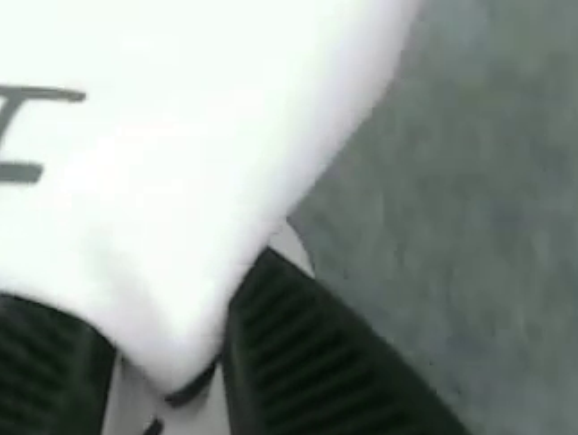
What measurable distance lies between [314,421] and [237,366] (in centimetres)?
1.3

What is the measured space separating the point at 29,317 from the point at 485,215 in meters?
0.246

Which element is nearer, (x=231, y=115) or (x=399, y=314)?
(x=231, y=115)

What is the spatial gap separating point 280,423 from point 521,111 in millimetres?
266

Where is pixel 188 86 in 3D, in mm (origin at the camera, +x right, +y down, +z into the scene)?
(-14, -18, 113)

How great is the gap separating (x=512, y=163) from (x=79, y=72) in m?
0.244

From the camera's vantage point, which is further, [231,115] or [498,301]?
[498,301]

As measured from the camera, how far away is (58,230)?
10.8 centimetres

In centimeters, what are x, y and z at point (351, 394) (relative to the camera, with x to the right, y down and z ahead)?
(0.7, 2.0, 9.6)

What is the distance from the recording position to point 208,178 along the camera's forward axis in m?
0.111

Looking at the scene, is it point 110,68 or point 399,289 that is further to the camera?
point 399,289

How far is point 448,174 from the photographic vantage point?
0.324 meters

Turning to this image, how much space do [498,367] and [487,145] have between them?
8.4cm

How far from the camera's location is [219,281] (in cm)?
11.0

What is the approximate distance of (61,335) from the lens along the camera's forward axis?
0.331 feet

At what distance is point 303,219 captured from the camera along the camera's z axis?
313mm

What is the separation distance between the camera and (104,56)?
4.57 inches

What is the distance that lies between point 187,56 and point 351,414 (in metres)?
0.054

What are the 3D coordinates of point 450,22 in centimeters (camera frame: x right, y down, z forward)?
(6.6, -8.0, 33.4)

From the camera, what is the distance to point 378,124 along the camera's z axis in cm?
32.3

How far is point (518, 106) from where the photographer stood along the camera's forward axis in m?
0.333
